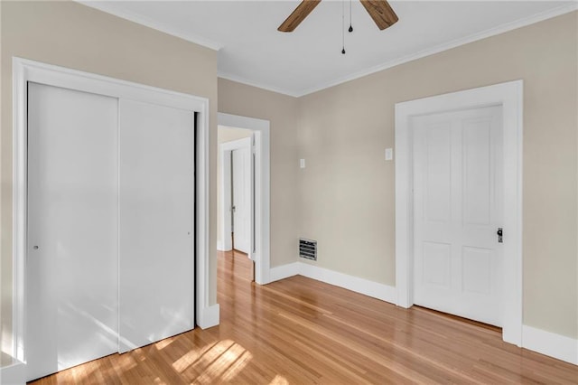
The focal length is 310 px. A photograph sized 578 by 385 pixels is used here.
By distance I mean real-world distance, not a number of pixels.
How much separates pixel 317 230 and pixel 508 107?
2.66 metres

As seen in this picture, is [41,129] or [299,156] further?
[299,156]

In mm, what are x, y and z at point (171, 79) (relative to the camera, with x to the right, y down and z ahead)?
(-1057, -1008, 2750)

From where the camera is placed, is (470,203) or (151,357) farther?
(470,203)

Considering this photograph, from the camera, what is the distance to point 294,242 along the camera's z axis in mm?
4699

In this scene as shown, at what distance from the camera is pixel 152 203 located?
2672mm

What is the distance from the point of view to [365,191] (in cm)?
385

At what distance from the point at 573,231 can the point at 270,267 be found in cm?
327

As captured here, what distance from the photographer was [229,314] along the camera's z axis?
10.7ft

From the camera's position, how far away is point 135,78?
8.38ft

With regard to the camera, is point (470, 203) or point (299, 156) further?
point (299, 156)

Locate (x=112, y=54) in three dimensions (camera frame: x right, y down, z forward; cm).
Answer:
(-140, -109, 243)

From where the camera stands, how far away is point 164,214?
275 centimetres

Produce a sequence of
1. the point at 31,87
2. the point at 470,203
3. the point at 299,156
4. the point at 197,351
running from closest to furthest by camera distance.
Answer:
the point at 31,87 < the point at 197,351 < the point at 470,203 < the point at 299,156

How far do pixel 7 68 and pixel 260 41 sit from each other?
6.39 ft

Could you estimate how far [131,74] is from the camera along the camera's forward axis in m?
2.53

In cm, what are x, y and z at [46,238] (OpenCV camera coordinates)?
(-174, 33, 220)

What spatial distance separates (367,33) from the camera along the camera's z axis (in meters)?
2.84

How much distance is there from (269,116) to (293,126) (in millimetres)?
479

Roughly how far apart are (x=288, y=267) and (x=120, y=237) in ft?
8.58

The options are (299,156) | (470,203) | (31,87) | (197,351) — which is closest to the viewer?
(31,87)

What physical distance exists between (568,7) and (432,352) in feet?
9.65

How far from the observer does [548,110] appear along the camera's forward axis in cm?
251
